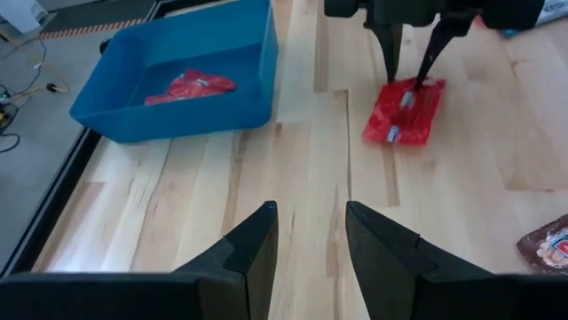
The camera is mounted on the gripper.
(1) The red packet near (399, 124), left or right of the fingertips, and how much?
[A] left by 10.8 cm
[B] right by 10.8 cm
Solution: B
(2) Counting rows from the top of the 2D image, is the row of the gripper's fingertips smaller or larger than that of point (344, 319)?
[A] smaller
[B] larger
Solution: A
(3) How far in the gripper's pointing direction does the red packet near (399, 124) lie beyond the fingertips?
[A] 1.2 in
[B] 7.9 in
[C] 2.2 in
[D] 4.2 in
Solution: B
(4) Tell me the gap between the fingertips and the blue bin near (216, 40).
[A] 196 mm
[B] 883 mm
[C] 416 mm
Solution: C
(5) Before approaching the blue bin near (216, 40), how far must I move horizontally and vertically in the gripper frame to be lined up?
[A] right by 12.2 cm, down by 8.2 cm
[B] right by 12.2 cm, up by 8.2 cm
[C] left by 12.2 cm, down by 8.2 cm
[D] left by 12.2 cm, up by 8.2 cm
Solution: D
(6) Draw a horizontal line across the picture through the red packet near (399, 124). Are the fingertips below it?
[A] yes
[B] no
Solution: A
